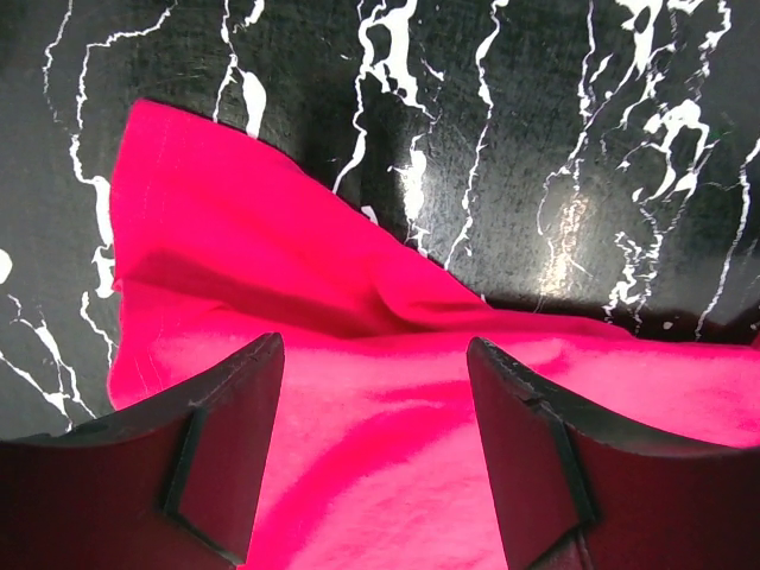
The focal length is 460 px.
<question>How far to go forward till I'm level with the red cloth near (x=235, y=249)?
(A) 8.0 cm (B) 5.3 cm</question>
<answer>B</answer>
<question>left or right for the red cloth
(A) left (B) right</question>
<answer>A</answer>
